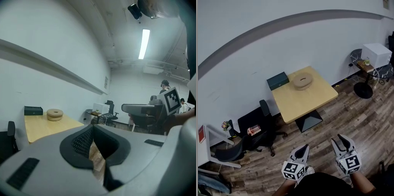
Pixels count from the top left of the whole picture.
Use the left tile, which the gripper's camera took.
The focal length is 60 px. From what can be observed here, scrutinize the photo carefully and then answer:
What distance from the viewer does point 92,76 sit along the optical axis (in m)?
1.556

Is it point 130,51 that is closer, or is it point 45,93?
point 45,93

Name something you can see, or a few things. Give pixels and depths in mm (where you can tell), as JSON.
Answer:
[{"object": "bench", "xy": [44, 125], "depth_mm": 379}, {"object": "box", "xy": [33, 110]}]

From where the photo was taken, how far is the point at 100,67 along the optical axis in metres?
1.991

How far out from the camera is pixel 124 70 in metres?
3.145

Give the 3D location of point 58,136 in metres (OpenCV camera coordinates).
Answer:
(-0.053, 0.053, 0.060)

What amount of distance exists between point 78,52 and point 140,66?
130.59 inches

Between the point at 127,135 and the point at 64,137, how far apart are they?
0.084m

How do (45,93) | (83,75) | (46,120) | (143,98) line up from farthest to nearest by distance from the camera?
(143,98), (83,75), (45,93), (46,120)

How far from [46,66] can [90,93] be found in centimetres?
140.3

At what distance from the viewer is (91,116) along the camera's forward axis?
2151mm

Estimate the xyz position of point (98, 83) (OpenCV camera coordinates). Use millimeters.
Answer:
(11, -504, 1944)

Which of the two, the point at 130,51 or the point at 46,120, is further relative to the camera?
the point at 130,51

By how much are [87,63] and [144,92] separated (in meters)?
3.065

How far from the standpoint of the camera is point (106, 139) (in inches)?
2.92

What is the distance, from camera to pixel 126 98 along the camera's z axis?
9.775 ft

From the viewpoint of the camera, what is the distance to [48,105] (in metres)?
0.739

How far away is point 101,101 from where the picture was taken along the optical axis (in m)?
2.777
